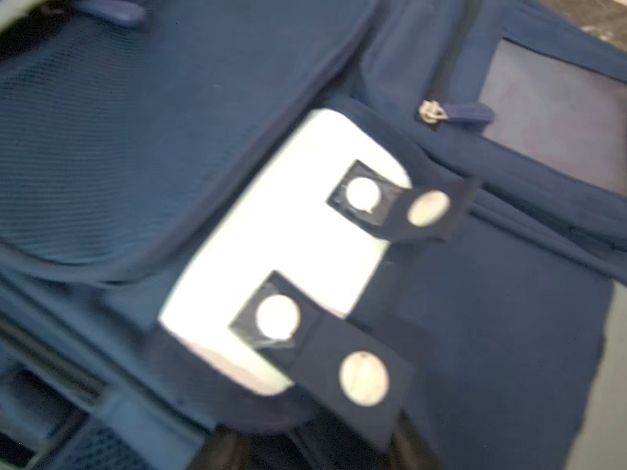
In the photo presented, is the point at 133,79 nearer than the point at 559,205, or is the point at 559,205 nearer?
the point at 133,79

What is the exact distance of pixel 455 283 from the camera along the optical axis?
0.120 meters

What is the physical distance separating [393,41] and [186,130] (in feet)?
0.392

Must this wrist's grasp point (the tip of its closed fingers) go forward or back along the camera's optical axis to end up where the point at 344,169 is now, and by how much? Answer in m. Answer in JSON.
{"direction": "forward", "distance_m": 0.019}

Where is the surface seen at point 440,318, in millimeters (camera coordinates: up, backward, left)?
(-35, -117, -56)

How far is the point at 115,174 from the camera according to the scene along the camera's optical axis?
3.51 inches

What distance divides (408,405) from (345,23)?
6.77 inches

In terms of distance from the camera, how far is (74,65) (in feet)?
0.336

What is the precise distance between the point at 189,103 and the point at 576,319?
0.188m

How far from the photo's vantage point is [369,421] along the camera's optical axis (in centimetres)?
7.2

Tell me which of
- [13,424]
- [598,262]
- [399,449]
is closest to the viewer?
[399,449]

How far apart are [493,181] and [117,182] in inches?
6.43

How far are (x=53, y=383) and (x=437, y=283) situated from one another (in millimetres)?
148

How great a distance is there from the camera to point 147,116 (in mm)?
100

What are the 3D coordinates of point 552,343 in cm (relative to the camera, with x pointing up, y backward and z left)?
(-4.5, -11.7, -10.5)

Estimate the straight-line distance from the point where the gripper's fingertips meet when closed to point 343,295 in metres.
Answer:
0.032

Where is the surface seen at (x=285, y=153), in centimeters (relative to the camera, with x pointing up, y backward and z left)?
(3.2, -11.0, 1.2)

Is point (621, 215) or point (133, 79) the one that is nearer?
point (133, 79)

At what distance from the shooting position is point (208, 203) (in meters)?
0.091

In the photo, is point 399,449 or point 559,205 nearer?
point 399,449

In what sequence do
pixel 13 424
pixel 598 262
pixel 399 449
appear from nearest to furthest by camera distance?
pixel 399 449 → pixel 13 424 → pixel 598 262

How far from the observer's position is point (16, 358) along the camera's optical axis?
0.089 meters

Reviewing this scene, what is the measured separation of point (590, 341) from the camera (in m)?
0.118

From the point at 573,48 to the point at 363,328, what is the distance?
247 mm

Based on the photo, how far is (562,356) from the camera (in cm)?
11.6

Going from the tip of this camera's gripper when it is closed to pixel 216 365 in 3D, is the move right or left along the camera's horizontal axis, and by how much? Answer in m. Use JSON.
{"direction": "left", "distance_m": 0.028}

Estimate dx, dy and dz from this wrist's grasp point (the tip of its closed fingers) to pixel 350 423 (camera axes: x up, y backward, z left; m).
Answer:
(0.003, 0.023, -0.012)
